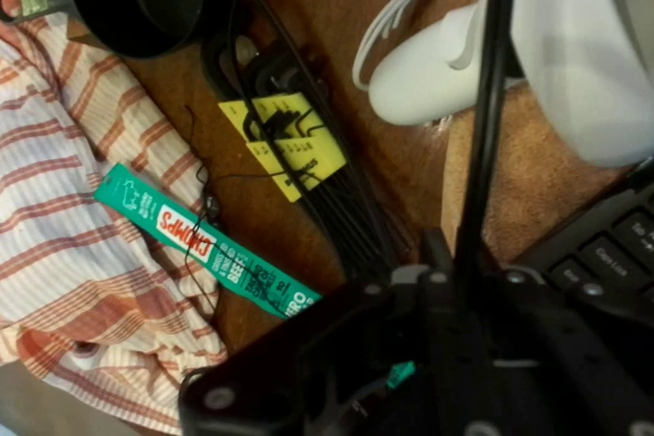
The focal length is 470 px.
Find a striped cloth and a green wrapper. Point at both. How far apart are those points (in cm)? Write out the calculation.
Striped cloth: pixel (35, 201), depth ≈ 31.1 cm
Green wrapper: pixel (226, 267), depth ≈ 30.7 cm
Offset across the image ≈ 13.6 cm
Depth offset = 31.1 - 30.7 = 0.4 cm
Straight-line distance = √(offset across the image² + depth offset²) = √(13.6² + 0.4²) = 13.6 cm
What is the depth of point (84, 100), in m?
0.325
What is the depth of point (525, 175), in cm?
23.5
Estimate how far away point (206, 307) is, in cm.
35.5
